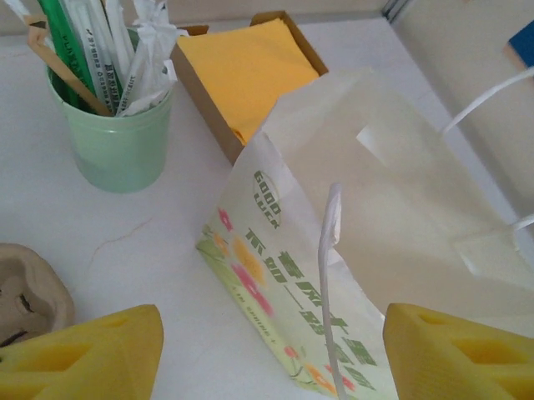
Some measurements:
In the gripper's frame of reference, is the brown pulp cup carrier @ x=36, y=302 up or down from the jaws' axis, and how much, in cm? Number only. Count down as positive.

13.0

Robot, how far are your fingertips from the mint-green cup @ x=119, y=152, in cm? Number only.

27.5

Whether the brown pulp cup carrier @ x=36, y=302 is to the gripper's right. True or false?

false

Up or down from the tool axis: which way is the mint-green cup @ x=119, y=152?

down

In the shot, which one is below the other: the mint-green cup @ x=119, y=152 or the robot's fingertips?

the robot's fingertips

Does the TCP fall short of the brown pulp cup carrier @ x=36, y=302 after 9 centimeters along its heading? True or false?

true

